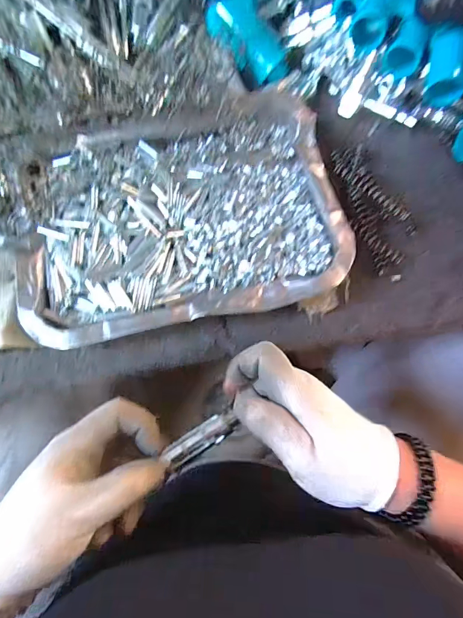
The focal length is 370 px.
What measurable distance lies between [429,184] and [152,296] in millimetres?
270

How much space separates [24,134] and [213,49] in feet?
0.629

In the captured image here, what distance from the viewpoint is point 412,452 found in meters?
0.256

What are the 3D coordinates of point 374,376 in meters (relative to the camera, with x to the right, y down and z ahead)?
(0.166, 0.078, 0.431)

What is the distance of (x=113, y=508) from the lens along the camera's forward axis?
0.229 metres

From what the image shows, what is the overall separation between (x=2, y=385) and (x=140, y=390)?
0.185 meters

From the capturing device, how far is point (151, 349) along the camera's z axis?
28.8 cm

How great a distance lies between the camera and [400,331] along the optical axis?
30.8 centimetres

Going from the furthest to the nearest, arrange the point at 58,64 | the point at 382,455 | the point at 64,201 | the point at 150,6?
the point at 150,6 → the point at 58,64 → the point at 64,201 → the point at 382,455

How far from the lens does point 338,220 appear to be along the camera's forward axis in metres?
0.288

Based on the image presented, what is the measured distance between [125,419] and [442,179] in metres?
0.343

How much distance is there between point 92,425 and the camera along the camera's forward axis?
254 mm

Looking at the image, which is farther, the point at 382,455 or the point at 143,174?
the point at 143,174

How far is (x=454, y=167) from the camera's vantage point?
34.7 centimetres

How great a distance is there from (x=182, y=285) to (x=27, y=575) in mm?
203

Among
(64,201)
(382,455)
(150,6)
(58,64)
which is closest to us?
(382,455)

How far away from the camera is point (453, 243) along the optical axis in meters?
0.320

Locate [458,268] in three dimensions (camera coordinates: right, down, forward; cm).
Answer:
(19.2, -3.4, 31.4)

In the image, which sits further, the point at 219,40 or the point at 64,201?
the point at 219,40

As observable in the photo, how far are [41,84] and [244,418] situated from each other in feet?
1.050

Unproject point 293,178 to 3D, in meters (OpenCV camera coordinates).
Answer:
(0.054, -0.113, 0.323)

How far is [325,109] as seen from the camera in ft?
1.191

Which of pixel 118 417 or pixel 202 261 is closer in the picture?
pixel 118 417
